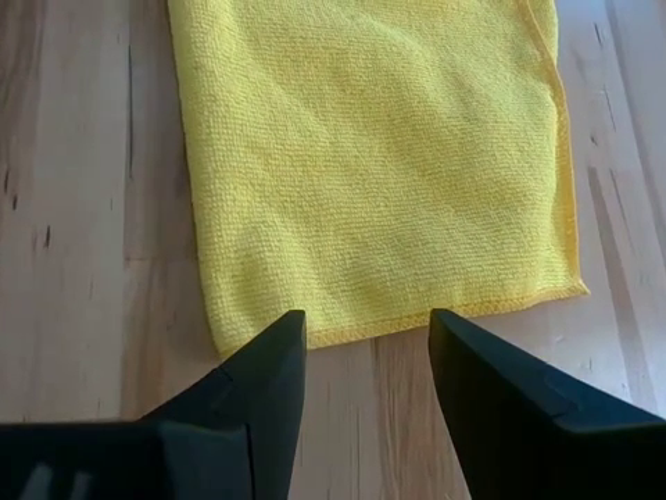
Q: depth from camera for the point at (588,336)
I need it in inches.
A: Close to 8 in.
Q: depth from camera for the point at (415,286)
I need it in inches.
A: Close to 7 in.
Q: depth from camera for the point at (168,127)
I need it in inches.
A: Close to 6 in.
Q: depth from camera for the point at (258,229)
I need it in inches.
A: Close to 7 in.
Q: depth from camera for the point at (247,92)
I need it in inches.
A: Close to 7 in.
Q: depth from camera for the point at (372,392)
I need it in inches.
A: Close to 7 in.
